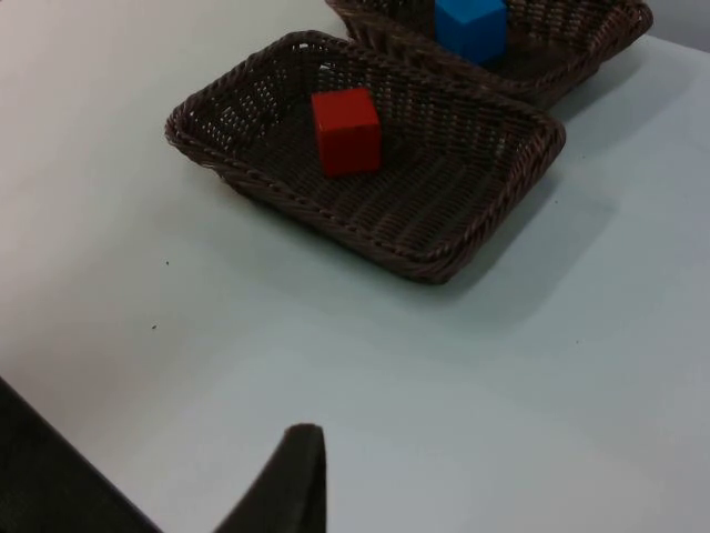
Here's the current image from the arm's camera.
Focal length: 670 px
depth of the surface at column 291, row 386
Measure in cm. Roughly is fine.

46 cm

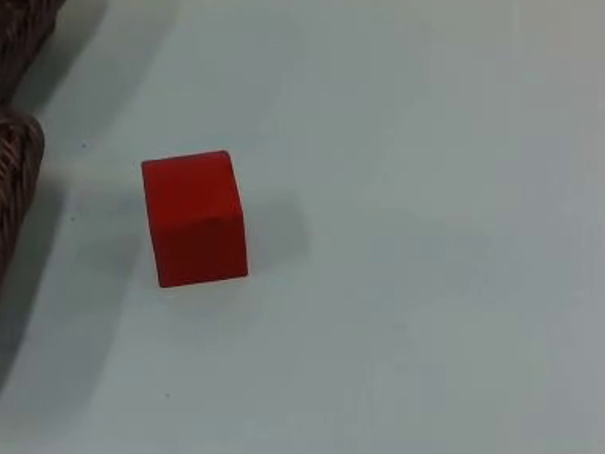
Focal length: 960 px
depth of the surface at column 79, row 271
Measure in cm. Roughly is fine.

52 cm

